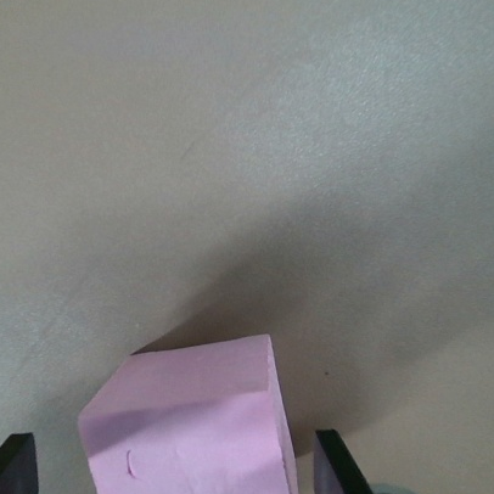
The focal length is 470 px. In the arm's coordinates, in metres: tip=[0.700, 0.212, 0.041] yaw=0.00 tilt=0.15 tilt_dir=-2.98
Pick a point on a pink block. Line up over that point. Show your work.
Pink block: pixel (186, 439)
Going straight down, the gripper lands at: (176, 437)
Gap right in the image ≈ 0.008 m
Gap up in the image ≈ 0.011 m
Image right, in the arm's axes = (cos(yaw), sin(yaw)) = (cos(0.00), sin(0.00)) = (1.000, 0.000)
Image up, in the arm's axes = (-sin(yaw), cos(yaw)) = (0.000, 1.000)
Move = gap right * image right + gap up * image up = 0.008 * (1.000, 0.000) + 0.011 * (0.000, 1.000) = (0.008, 0.011) m
Goal = tip + move = (0.700, 0.212) + (0.008, 0.011) = (0.708, 0.223) m
Length of the move = sqrt(0.008^2 + 0.011^2) = 0.014 m
Lined up to begin with (within 0.02 m)? 0.014 < 0.02, so yes
